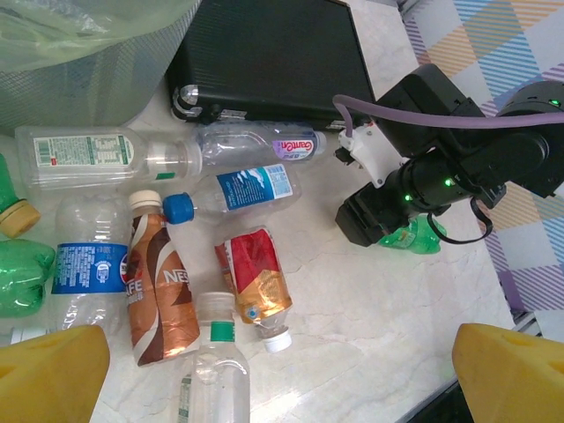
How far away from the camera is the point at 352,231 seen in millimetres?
432

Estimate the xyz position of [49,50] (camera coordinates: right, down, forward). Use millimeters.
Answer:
(-133, -95, 200)

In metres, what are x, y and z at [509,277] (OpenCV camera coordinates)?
(0.498, 0.138, 0.732)

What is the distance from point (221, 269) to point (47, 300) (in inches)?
6.71

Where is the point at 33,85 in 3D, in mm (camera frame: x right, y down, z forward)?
(-173, -91, 244)

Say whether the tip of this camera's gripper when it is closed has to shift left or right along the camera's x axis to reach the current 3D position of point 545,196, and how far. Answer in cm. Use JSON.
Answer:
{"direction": "right", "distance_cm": 20.5}

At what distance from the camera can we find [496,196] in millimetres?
294

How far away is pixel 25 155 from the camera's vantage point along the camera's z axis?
0.28 m

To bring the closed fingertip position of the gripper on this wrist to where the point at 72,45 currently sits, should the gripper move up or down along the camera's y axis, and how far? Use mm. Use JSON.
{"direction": "up", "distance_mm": 134}

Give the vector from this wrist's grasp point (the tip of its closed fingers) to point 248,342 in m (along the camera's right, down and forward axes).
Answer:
(-0.034, 0.112, 0.298)

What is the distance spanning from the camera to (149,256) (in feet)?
1.04

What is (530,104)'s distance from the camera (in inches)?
9.87

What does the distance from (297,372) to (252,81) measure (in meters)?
0.35

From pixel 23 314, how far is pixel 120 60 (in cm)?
20.9

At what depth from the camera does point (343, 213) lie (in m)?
0.43

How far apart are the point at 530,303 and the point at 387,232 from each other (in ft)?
1.75

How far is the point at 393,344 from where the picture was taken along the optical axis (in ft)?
1.63

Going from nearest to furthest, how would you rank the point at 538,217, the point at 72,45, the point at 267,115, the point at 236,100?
the point at 72,45 → the point at 236,100 → the point at 267,115 → the point at 538,217

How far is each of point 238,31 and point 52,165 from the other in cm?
26.5

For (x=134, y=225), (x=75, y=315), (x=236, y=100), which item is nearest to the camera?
(x=75, y=315)

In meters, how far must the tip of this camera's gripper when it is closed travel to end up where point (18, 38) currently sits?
0.22

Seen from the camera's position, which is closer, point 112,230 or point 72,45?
point 72,45

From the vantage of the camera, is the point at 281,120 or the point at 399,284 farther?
the point at 399,284

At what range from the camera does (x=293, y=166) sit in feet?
1.61

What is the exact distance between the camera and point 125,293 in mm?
307

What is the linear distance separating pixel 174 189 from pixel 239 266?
0.11 metres

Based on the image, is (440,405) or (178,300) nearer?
(178,300)
